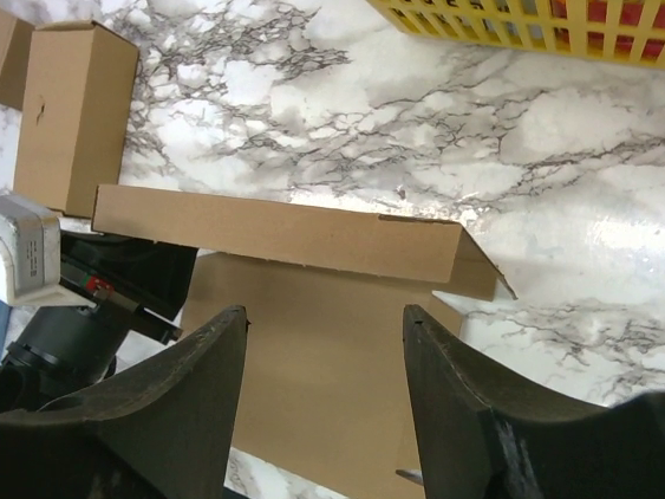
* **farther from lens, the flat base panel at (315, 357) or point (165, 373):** The flat base panel at (315, 357).
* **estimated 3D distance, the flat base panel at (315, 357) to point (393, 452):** 9.2 cm.
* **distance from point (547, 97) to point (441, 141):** 7.5 cm.
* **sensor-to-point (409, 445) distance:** 33.5 cm.
